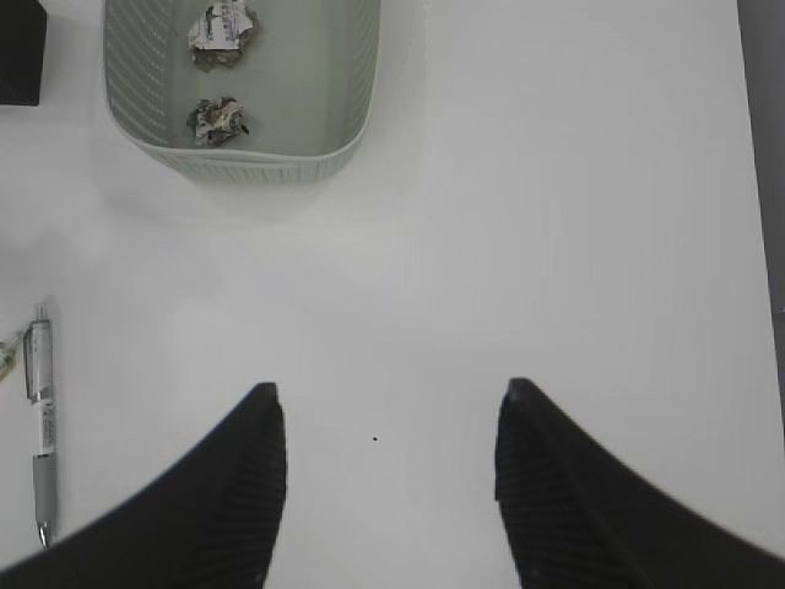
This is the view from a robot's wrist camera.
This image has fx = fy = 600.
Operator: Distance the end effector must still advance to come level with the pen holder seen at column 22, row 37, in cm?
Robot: 34 cm
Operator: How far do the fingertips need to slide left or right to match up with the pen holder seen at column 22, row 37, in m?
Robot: Left 0.24 m
